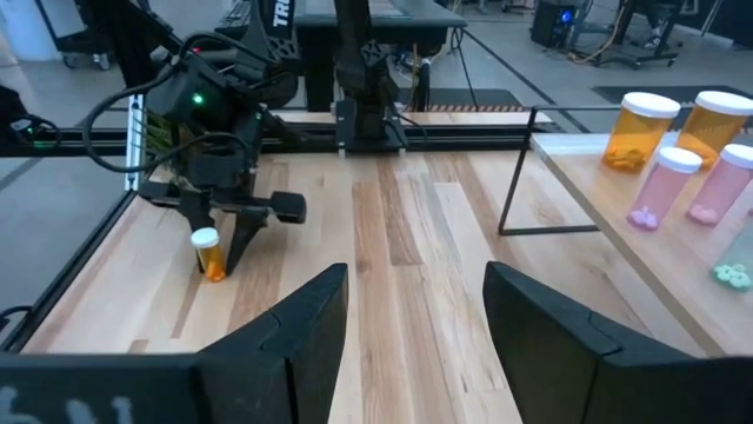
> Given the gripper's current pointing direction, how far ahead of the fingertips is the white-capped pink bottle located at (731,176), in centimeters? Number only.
18
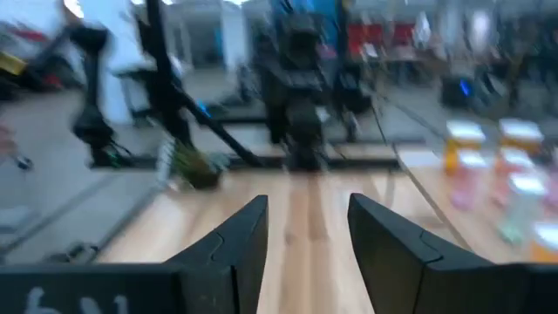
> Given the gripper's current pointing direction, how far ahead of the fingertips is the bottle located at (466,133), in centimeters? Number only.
29
